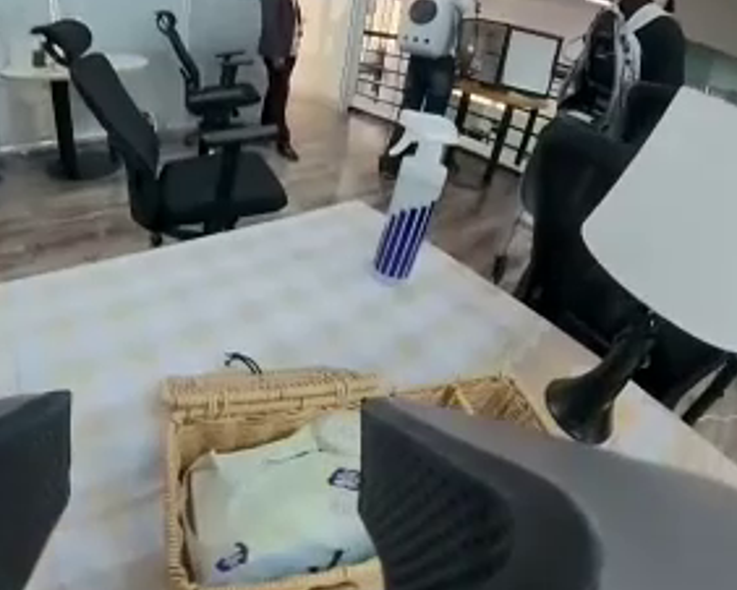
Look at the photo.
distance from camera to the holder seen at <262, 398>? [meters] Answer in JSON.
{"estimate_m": 0.294}
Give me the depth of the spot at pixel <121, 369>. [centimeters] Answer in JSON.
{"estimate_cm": 36.2}
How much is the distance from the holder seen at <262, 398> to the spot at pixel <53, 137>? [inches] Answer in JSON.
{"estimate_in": 130.6}
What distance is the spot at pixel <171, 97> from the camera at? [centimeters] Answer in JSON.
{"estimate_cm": 275.6}
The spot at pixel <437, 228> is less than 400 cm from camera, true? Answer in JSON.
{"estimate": true}
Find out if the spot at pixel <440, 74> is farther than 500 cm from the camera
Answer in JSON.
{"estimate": false}
